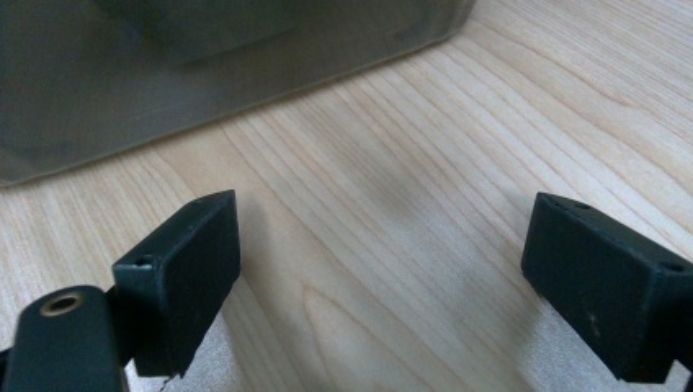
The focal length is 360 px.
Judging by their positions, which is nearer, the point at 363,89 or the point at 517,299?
the point at 517,299

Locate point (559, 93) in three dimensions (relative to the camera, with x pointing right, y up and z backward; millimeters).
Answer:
(79, 38, -130)

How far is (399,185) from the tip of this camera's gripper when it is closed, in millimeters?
15

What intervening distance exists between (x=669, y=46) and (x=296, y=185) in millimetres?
158

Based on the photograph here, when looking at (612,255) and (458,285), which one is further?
(458,285)

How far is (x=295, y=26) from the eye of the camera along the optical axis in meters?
0.11

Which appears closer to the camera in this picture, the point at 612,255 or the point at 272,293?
the point at 612,255

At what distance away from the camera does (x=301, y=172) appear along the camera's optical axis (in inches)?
4.54

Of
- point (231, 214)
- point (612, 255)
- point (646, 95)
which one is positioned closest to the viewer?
point (612, 255)

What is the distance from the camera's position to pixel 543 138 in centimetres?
12.1

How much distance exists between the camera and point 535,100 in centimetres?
12.9

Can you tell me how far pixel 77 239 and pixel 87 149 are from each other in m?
0.03

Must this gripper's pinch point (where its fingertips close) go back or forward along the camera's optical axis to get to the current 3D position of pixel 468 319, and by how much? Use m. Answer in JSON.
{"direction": "back", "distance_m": 0.018}

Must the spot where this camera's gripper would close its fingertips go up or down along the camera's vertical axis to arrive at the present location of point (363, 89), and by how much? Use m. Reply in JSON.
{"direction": "up", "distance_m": 0.048}

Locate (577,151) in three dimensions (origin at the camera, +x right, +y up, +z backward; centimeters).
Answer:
(7.8, 1.5, -11.9)

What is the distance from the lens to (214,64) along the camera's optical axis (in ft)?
0.35

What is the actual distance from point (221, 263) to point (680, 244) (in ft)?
0.42

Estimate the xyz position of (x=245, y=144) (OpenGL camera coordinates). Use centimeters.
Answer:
(-3.4, 1.8, -12.1)

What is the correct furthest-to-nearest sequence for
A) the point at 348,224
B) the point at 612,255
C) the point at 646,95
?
1. the point at 646,95
2. the point at 348,224
3. the point at 612,255

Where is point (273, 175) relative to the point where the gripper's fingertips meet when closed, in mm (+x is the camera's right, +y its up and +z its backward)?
(-32, 15, -3)

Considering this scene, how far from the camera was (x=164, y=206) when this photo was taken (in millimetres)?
110

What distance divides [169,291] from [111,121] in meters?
0.07

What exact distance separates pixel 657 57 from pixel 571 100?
0.05 m

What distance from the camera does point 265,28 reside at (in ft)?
0.34

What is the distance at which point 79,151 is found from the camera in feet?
0.36

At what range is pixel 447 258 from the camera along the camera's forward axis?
102mm
